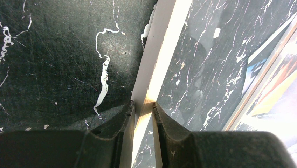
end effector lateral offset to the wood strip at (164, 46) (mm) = right 17
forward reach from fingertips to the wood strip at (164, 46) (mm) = 16
